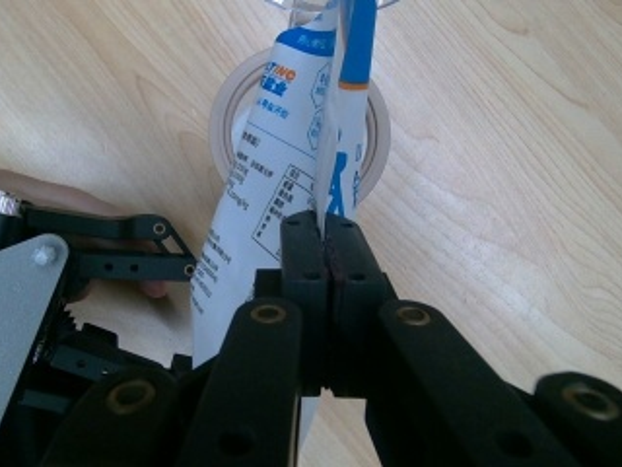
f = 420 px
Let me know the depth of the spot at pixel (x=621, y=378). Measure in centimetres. Roughly 30.0 centimetres.
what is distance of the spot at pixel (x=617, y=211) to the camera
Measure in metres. Its depth is about 0.300 metres.
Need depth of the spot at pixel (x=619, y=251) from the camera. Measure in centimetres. Roughly 30.0 centimetres from the viewpoint.
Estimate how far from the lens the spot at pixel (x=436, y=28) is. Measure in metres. 0.286 metres, roughly.
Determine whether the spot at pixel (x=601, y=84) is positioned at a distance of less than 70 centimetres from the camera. Yes
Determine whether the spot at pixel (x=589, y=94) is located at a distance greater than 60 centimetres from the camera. No
